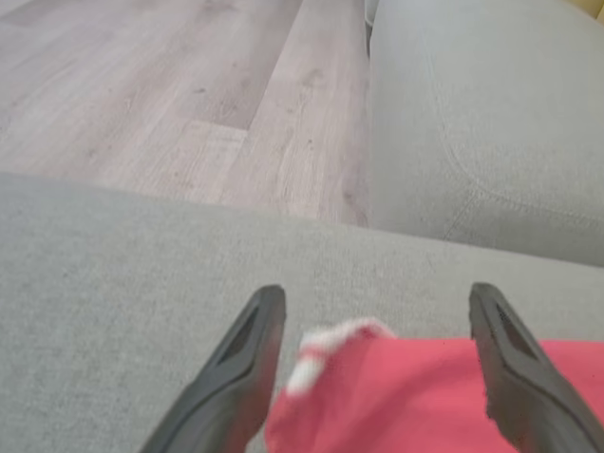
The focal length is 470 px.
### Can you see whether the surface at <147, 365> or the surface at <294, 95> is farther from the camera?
the surface at <294, 95>

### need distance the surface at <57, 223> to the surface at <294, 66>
approximately 125.5 cm

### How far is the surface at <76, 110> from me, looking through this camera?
approximately 107.6 cm

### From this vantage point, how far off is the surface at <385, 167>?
approximately 66.3 cm

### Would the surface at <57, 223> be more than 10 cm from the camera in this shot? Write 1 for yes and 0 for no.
1

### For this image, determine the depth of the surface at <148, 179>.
approximately 92.5 cm

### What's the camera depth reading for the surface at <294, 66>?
approximately 143.4 cm

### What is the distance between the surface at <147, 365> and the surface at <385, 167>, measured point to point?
approximately 51.7 cm

